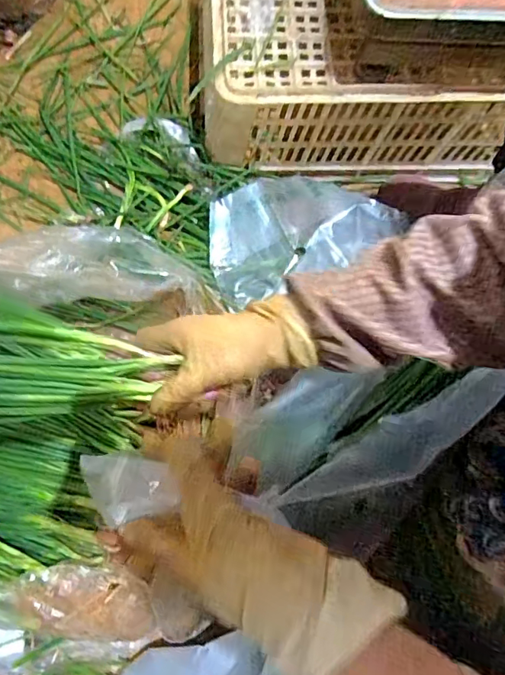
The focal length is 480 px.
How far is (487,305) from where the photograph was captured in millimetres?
359

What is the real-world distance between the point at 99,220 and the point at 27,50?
38.8 cm

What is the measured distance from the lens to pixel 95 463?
303 millimetres

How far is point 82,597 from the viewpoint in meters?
0.41

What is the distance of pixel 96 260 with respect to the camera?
1.879 ft

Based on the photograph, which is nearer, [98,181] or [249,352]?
[249,352]

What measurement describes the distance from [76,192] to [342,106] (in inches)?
15.89

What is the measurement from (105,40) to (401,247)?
0.75 m

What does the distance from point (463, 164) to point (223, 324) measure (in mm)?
614

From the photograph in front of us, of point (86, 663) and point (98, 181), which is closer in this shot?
point (86, 663)

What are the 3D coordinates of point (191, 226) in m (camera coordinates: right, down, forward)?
(-0.105, -0.172, 0.721)

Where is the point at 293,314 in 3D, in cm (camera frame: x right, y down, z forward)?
(2.1, -1.8, 36.3)

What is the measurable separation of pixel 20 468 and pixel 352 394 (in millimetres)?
382

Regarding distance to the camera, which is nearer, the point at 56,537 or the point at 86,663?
the point at 56,537

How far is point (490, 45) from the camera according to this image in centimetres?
61.9

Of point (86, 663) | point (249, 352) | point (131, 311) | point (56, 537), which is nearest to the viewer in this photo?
point (249, 352)

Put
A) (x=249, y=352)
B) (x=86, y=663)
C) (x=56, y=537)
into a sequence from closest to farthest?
(x=249, y=352) → (x=56, y=537) → (x=86, y=663)

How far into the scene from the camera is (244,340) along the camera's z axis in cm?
36.3

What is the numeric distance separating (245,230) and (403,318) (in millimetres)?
371

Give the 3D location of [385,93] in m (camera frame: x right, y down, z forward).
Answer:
(0.149, -0.311, 0.658)

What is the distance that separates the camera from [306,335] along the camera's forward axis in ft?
1.20

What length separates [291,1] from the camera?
68.7cm

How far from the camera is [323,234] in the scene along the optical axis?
0.69 meters
